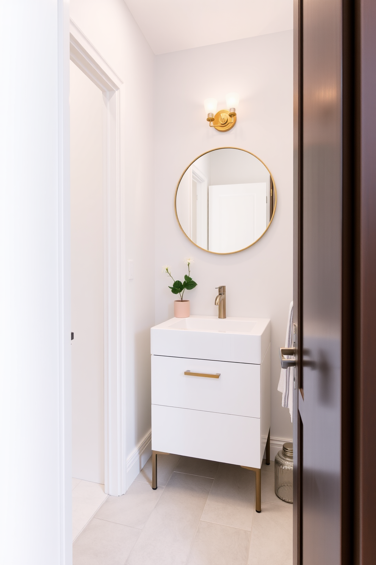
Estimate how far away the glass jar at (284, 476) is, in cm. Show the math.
Opposite edges: (286, 442), (286, 501)
Physical span ≈ 31.2 cm
Span in pixels = 501 − 442 = 59 px
Focal length ≈ 350 px
Distance from the camera = focal length × physical span ÷ span in pixels = 350 × 31.2 ÷ 59 = 185.1 cm
